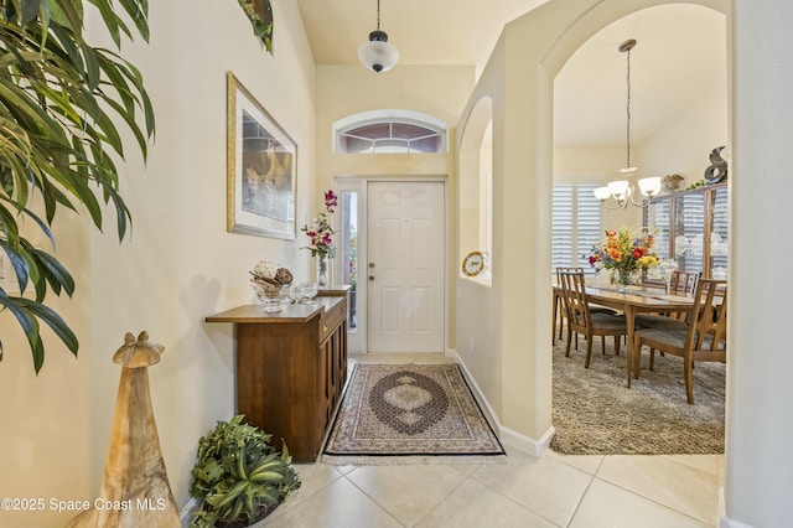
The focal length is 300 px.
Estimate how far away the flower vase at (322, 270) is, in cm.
350.0
